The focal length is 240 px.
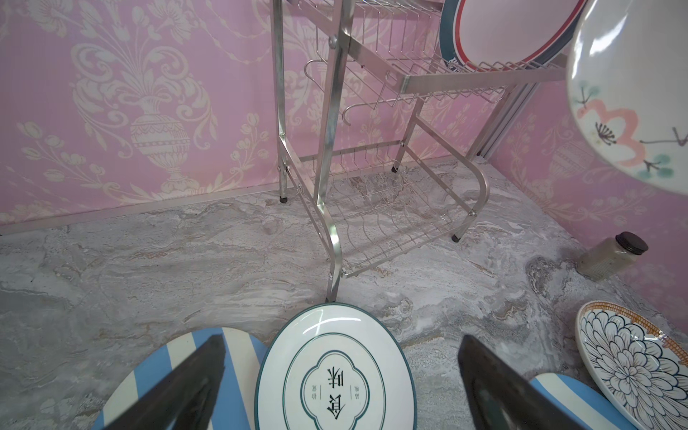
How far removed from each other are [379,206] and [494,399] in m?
0.49

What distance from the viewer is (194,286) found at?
374mm

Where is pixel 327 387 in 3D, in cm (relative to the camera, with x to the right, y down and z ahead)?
(-1.8, 21.7, 31.6)

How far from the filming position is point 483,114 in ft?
2.34

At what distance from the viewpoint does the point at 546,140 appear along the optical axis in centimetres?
67.2

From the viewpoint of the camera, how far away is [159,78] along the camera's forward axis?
35.4 centimetres

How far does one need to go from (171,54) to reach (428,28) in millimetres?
440

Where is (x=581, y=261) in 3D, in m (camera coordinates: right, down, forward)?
(0.522, 0.102, 0.524)

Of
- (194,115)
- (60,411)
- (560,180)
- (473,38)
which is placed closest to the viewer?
(60,411)

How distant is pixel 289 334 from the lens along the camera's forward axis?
0.33 meters

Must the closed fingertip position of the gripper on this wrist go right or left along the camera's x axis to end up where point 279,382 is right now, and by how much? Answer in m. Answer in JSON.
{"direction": "left", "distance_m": 0.076}

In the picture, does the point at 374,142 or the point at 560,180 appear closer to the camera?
the point at 374,142

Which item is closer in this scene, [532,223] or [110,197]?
[110,197]

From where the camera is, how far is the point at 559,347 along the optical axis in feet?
1.34

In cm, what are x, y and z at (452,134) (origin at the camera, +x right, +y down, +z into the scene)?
(33.2, -21.2, 72.2)

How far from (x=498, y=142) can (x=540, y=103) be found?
0.467ft

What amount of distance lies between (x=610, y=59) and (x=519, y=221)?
50.0 cm

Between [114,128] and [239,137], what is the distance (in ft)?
0.60

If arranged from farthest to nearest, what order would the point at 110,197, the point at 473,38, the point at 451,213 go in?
the point at 451,213 → the point at 110,197 → the point at 473,38

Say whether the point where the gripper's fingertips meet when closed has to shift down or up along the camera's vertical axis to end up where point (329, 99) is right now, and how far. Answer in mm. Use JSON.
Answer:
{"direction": "up", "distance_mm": 146}

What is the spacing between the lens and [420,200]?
59.6 cm

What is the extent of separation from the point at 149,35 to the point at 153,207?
27.4 cm

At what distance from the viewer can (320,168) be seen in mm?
279

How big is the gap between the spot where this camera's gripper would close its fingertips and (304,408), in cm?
27.2

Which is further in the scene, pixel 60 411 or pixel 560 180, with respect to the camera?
pixel 560 180

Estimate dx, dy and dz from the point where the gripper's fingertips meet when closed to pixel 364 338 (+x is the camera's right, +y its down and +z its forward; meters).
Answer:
(0.035, 0.126, 0.266)

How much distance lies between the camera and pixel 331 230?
303mm
